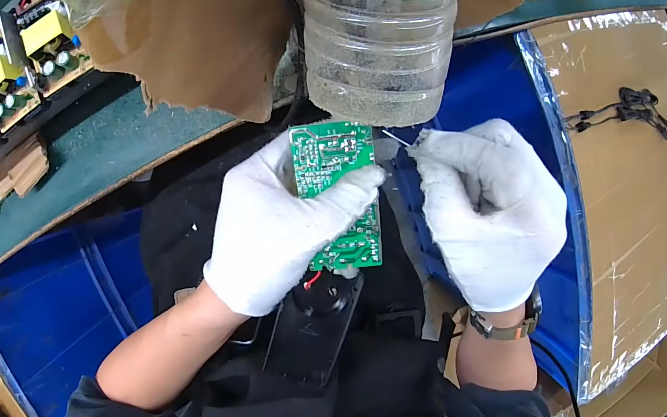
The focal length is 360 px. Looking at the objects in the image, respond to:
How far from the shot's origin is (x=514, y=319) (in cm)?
23.1

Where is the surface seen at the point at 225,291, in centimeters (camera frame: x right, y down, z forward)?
(-6.2, 4.8, 19.9)

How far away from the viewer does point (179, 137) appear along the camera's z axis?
0.258m

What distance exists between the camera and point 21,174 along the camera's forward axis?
22.7 cm

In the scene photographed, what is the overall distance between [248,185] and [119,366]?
0.214m

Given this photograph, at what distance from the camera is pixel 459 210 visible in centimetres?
17.0

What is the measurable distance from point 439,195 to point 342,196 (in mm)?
49

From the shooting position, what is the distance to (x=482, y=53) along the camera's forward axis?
387mm

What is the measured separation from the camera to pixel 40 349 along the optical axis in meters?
0.376

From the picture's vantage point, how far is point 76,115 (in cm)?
24.4

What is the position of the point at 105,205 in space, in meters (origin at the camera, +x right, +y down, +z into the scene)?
(-0.553, -0.017, 0.753)

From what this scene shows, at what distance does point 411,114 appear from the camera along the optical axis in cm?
14.9

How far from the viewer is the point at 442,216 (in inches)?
6.78

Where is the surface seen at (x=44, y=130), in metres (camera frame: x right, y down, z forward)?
(-0.251, -0.078, 0.238)
